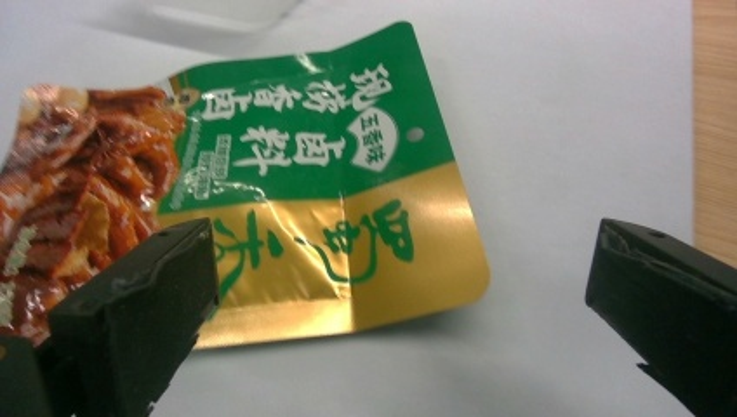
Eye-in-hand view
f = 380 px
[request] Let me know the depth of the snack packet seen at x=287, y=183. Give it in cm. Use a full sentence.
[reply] From the lens, the snack packet seen at x=287, y=183 is about 17.6 centimeters away.
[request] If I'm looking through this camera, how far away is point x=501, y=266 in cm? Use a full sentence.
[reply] The photo places point x=501, y=266 at a depth of 16.3 centimeters.
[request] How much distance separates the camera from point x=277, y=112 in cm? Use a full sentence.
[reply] Along the camera's viewing axis, point x=277, y=112 is 19.9 centimeters out.
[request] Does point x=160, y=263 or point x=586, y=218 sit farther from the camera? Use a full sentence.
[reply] Of point x=160, y=263 and point x=586, y=218, the camera is farther from point x=586, y=218.
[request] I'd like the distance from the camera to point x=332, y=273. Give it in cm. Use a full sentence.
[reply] Point x=332, y=273 is at a depth of 15.4 centimeters.
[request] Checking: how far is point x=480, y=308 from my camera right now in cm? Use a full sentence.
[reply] Along the camera's viewing axis, point x=480, y=308 is 15.4 centimeters out.
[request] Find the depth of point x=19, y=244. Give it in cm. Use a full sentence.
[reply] From the viewpoint of this photo, point x=19, y=244 is 16.5 centimeters away.
